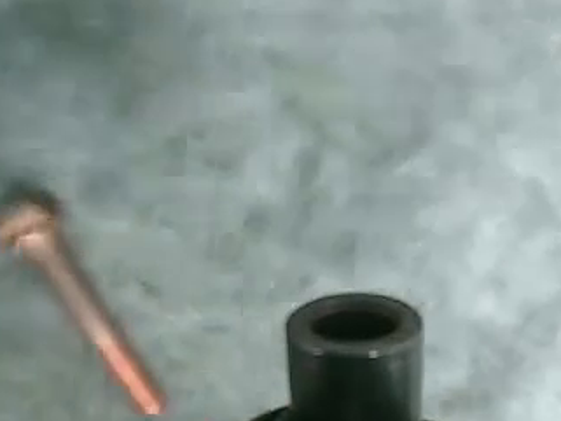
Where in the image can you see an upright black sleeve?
[352,367]

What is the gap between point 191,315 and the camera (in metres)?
0.239

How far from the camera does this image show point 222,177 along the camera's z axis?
22.7 centimetres

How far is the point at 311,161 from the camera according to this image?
22.1 centimetres

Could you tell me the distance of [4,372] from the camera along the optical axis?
0.837 ft

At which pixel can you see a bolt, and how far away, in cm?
[77, 308], 24.5 cm

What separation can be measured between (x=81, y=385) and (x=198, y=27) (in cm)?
11.4

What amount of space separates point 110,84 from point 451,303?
112mm

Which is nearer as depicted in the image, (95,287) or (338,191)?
(338,191)

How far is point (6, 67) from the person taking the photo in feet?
0.763

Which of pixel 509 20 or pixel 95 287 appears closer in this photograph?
pixel 509 20

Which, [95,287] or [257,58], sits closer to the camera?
[257,58]

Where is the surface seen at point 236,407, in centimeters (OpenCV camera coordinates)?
(-1.4, 6.1, 24.3)

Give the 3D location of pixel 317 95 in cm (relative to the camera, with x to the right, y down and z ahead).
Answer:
(1.0, -3.1, 21.7)

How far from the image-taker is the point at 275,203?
226 mm

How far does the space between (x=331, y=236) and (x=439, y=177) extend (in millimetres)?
35

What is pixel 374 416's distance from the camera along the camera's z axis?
0.104 m

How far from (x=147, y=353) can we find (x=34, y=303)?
36 millimetres

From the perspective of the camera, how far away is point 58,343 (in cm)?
25.0
